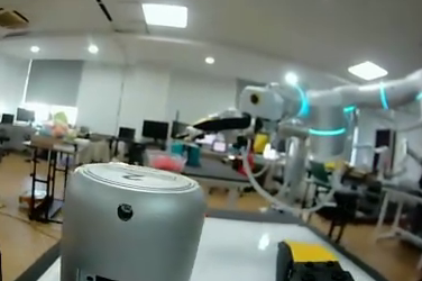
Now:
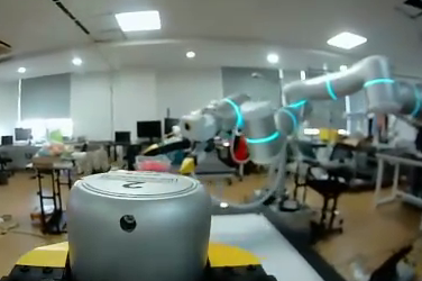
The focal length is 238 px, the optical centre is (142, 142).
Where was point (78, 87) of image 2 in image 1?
[89, 76]
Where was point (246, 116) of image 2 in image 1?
[314, 102]
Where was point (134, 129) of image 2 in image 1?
[139, 127]
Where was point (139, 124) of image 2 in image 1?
[146, 123]
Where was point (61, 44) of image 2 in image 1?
[80, 27]
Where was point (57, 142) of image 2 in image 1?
[62, 123]
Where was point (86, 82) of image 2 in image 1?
[99, 73]
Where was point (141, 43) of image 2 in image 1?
[163, 40]
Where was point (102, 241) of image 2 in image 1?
moved
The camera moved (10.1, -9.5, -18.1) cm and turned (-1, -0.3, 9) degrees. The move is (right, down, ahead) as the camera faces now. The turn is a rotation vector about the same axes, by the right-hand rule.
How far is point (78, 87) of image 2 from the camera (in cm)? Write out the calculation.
Match in image 1: (89, 76)
Lens distortion: small
Corrected for the turn = (89, 76) rotated by (1, 0.3, -9) degrees = (80, 81)
Disparity in y = 81 − 87 = -6 px, too small to triangulate
Estimated depth ≈ 502.5 cm
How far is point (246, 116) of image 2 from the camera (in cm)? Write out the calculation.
Match in image 1: (314, 102)
Lens distortion: too large to triangulate
Estimated depth ≈ 64.2 cm
